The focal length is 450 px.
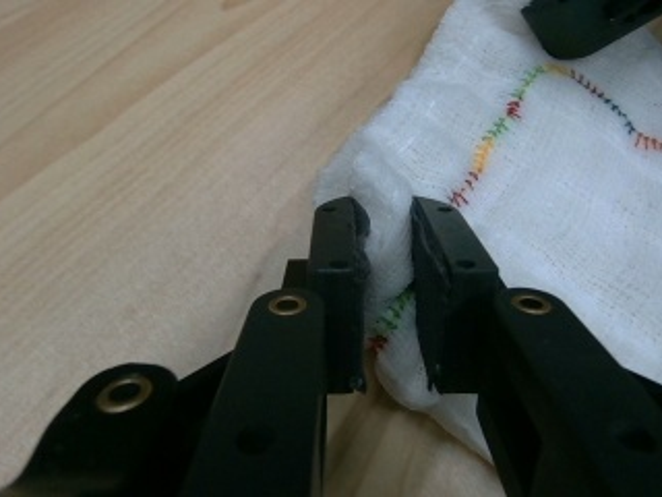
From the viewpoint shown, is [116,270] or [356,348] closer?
[356,348]

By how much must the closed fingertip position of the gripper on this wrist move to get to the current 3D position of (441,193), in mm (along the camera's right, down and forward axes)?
(10, -15, -7)

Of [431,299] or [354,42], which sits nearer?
[431,299]

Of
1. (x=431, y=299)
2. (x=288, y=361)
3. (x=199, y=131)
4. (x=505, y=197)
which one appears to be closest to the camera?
(x=288, y=361)

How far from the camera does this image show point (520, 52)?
0.12 m

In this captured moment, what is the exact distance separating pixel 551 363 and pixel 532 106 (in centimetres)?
8.6

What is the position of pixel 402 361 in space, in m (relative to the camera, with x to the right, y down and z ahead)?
(0.015, 0.023, 0.091)

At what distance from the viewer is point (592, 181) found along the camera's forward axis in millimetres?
113

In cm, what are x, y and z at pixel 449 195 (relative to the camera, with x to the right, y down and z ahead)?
(2.8, -1.2, 10.4)

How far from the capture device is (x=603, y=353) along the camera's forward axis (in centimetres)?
6.0

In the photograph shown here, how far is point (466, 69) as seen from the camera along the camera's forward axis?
12.1 cm

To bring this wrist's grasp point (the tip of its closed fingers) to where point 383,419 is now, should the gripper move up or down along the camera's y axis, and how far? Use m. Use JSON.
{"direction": "down", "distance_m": 0.036}

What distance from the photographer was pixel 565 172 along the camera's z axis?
0.11m

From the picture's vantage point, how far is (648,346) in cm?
9.5

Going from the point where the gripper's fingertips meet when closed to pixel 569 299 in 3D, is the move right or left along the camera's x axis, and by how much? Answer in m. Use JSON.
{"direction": "right", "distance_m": 0.038}

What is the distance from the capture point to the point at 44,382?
0.10 m

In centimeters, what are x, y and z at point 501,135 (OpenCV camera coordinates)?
(4.4, -2.9, 11.4)

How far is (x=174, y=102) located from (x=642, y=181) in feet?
0.43

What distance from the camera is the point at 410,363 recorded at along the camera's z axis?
90mm

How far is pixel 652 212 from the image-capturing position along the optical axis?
11.2 centimetres

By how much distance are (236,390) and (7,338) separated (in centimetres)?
7.6

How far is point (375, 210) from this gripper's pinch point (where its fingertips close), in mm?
19

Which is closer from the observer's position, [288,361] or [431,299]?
[288,361]

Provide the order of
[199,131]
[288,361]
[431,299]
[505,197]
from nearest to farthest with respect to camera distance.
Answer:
[288,361], [431,299], [505,197], [199,131]

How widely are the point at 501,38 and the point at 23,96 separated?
13.5 cm

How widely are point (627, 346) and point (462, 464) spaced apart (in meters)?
0.04

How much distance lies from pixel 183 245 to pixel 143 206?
0.61 inches
